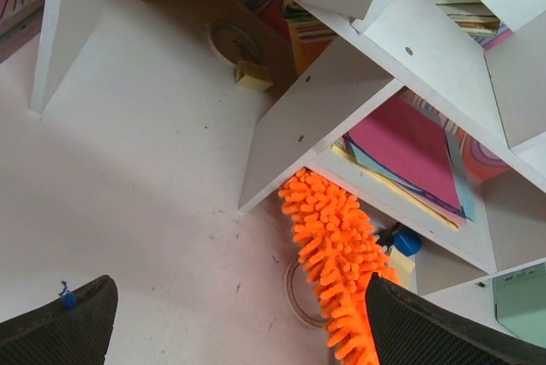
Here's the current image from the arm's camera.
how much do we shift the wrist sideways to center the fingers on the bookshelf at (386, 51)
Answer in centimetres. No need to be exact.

right: 11

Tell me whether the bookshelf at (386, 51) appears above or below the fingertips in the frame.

above

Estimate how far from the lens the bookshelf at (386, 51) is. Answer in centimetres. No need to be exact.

29

